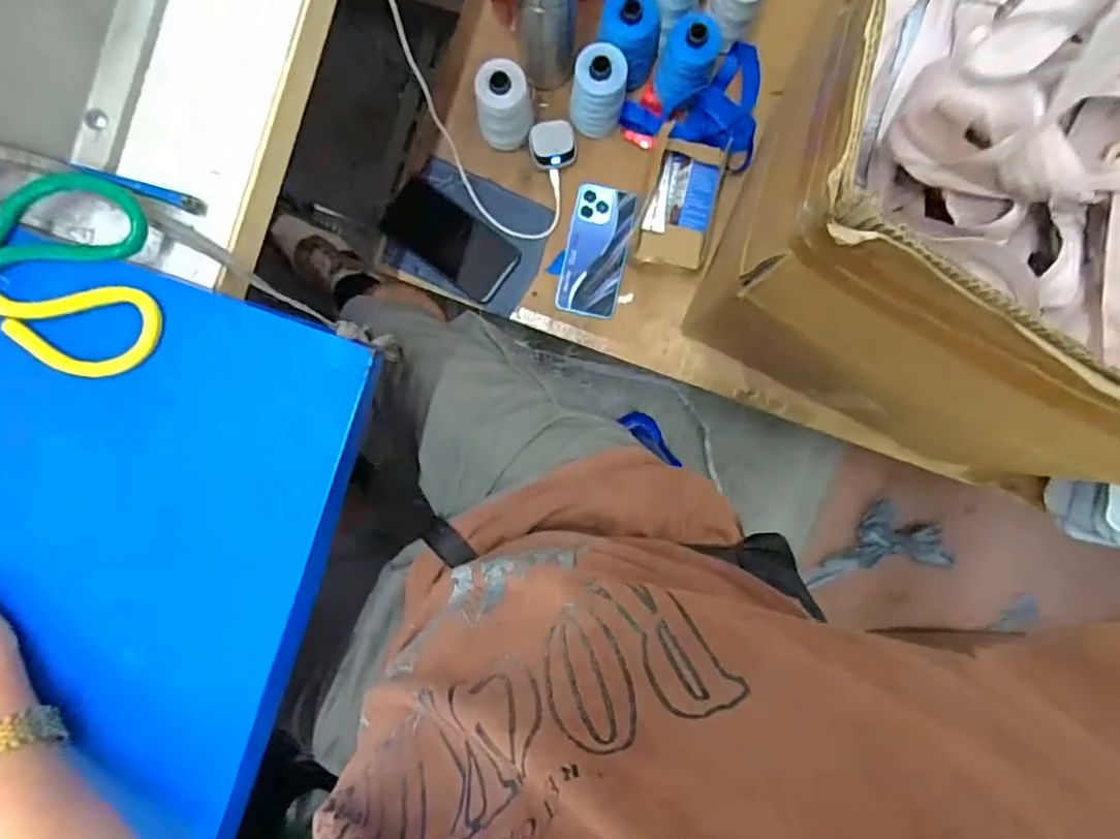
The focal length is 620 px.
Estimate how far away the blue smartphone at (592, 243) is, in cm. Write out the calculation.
Edges: (612, 187), (581, 315)
True size across the view: about 17.1 cm
Size in the image = sqrt((612 - 581)^2 + (315 - 187)^2) = 132 px
Distance = focal length * true size / size in the image = 620 * 17.1 / 132 = 80.3 cm
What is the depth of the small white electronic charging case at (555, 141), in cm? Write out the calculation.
Edges: (551, 120), (551, 169)
True size across the view: about 6.2 cm
Size in the image = 169 - 120 = 49 px
Distance = focal length * true size / size in the image = 620 * 6.2 / 49 = 78.4 cm
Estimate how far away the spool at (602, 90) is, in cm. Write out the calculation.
Edges: (604, 42), (592, 139)
True size across the view: about 11.7 cm
Size in the image = sqrt((604 - 592)^2 + (139 - 42)^2) = 98 px
Distance = focal length * true size / size in the image = 620 * 11.7 / 98 = 74.0 cm
